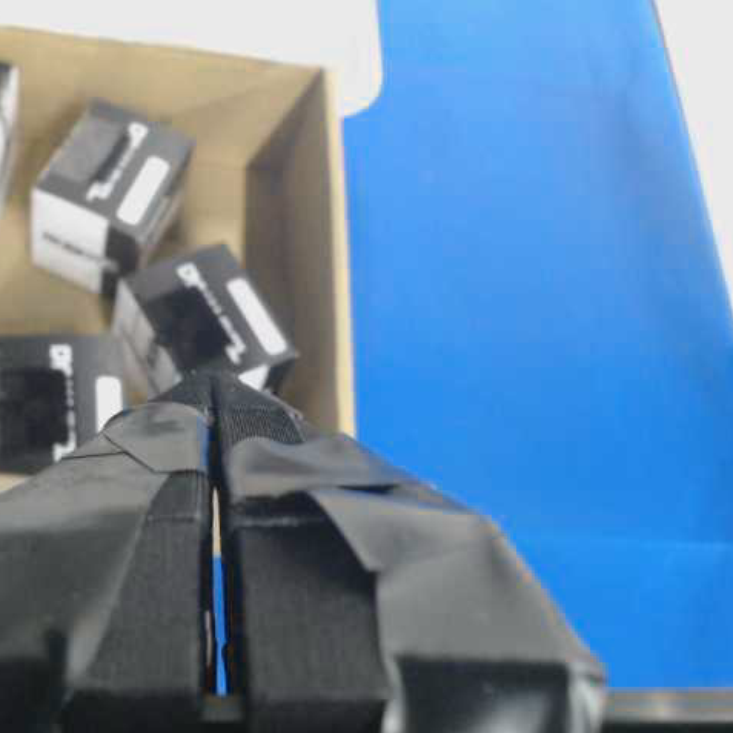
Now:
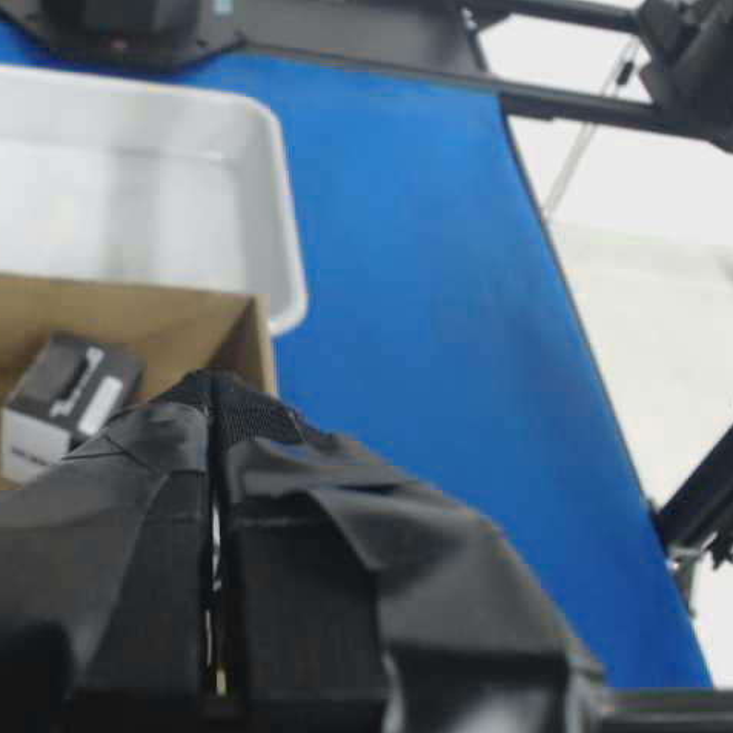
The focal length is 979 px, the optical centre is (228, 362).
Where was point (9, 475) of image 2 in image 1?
[41, 263]
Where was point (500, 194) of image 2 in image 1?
out of view
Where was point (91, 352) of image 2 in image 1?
[133, 128]
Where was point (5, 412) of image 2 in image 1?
[36, 193]
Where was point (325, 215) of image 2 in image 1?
out of view
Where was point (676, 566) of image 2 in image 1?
out of view
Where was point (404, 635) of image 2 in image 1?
on the gripper
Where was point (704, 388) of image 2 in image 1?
out of view
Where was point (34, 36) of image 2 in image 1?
out of view
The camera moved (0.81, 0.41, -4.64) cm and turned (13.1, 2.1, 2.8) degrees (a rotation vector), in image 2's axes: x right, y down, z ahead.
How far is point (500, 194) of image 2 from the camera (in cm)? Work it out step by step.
Match in image 1: out of view, so can't triangulate
Depth by eye: about 67.9 cm
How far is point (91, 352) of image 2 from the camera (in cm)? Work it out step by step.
Match in image 1: (133, 128)
Lens distortion: small
With the camera's turn undone = (133, 128) rotated by (-13.1, -2.1, -2.8) degrees = (94, 361)
Parallax in y = 361 - 352 = 9 px, too small to triangulate
Depth by eye: about 45.8 cm
